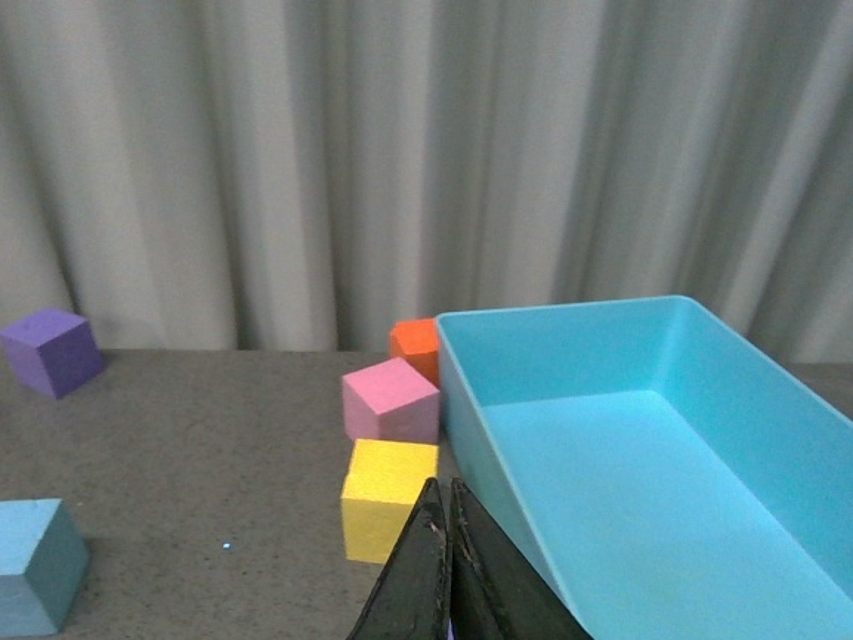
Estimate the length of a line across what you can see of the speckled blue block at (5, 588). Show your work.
True size ≈ 8.1 cm
Opposite edges: (2, 501), (8, 636)
Size in pixels = √((8 − 2)² + (636 − 501)²) = 135 px
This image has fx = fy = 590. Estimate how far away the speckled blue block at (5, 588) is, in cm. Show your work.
Depth = focal length × true size / size in pixels = 590 × 8.1 / 135 = 35.4 cm
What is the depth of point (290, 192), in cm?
55.2
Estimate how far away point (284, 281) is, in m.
0.607
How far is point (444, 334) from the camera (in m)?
0.475
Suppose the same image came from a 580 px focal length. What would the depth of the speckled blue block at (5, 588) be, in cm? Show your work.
Depth = focal length × true size / size in pixels = 580 × 8.1 / 135 = 34.8 cm
